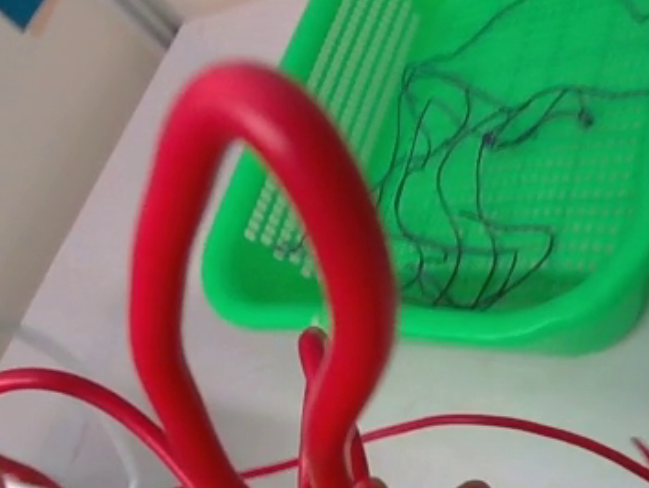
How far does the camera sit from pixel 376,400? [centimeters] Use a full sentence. Relative to the camera, pixel 376,400 sits at a depth of 42.5 centimeters.
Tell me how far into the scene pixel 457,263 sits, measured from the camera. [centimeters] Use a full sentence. The depth of pixel 457,263 is 43.8 centimeters.
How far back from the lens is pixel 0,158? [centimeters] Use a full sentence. From where the picture was taken, pixel 0,158 is about 78.4 centimeters away.
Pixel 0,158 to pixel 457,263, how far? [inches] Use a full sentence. Taking depth into account, pixel 0,158 and pixel 457,263 are 22.1 inches apart.
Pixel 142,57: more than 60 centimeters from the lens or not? yes
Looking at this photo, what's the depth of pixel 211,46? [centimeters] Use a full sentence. The distance between the lens and pixel 211,46 is 80.9 centimeters.
